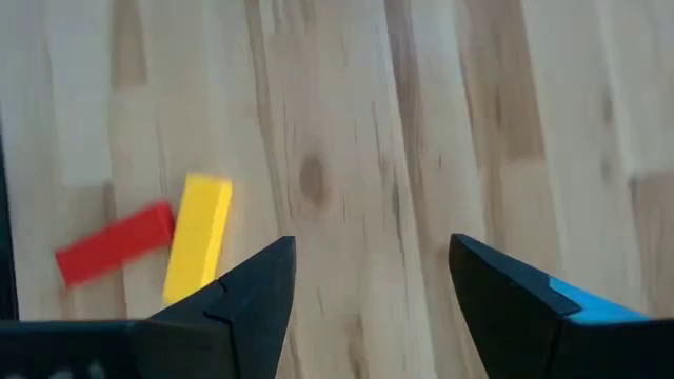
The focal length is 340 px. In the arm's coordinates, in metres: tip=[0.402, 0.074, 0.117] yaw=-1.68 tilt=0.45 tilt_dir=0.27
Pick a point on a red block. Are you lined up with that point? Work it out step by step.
Red block: at (141, 233)
Where the gripper would land: (391, 229)
Offset right in the picture ~ -0.174 m
Offset up in the picture ~ -0.006 m
Picture right, in the arm's axes = (cos(yaw), sin(yaw)) = (cos(-1.68), sin(-1.68)) = (-0.109, -0.994)
Picture up, in the arm's axes = (-sin(yaw), cos(yaw)) = (0.994, -0.109)
Move = offset right * picture right + offset up * picture up = -0.174 * (-0.109, -0.994) + (-0.006) * (0.994, -0.109) = (0.013, 0.174) m
Target = tip + move = (0.402, 0.074) + (0.013, 0.174) = (0.415, 0.248) m
Distance to move = sqrt(0.013**2 + 0.174**2) = 0.174 m
Lined up (within 0.02 m)? 0.174 >= 0.02, so no
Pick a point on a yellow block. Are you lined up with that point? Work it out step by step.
Yellow block: at (206, 195)
Where the gripper would land: (391, 229)
Offset right in the picture ~ -0.123 m
Offset up in the picture ~ 0.021 m
Picture right, in the arm's axes = (cos(yaw), sin(yaw)) = (cos(-1.68), sin(-1.68)) = (-0.109, -0.994)
Picture up, in the arm's axes = (-sin(yaw), cos(yaw)) = (0.994, -0.109)
Move = offset right * picture right + offset up * picture up = -0.123 * (-0.109, -0.994) + 0.021 * (0.994, -0.109) = (0.034, 0.120) m
Target = tip + move = (0.402, 0.074) + (0.034, 0.120) = (0.436, 0.194) m
Distance to move = sqrt(0.034**2 + 0.120**2) = 0.125 m
Lined up (within 0.02 m)? 0.125 >= 0.02, so no
